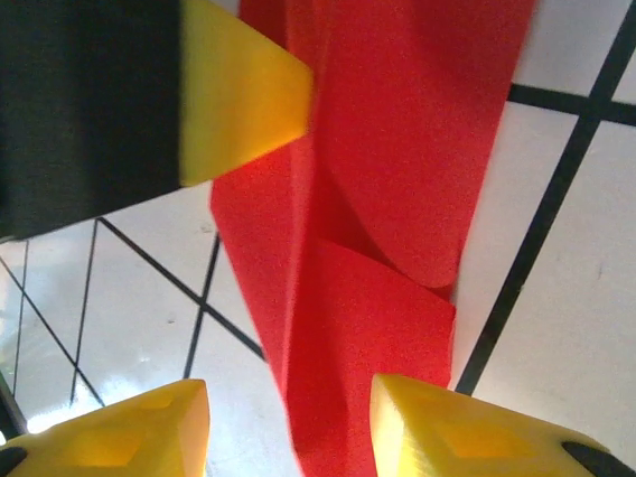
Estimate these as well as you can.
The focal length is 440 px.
i need the depth for the red sheet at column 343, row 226
(in millimeters)
126 millimetres
Compute the lateral displacement of the red sheet from the center of the fingertips. (in millimeters)
17 millimetres to the right
